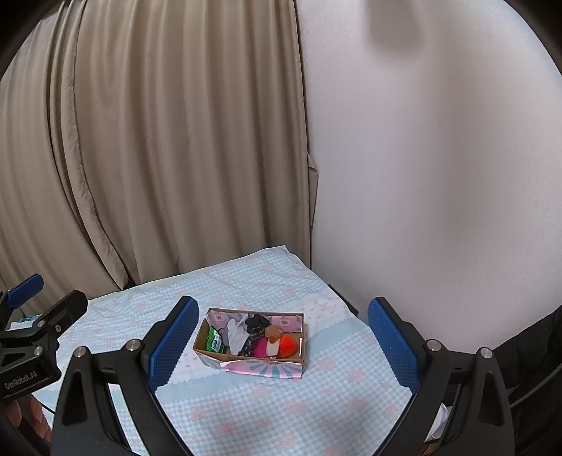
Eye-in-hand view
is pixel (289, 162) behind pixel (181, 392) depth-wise Yes.
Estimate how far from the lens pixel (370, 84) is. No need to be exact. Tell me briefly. Looking through the camera, pixel (370, 84) is about 0.53 metres away.
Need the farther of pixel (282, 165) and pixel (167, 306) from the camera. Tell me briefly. Out of pixel (282, 165) and pixel (167, 306), the one further from the camera is pixel (282, 165).
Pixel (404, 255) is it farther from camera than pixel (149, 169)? No.
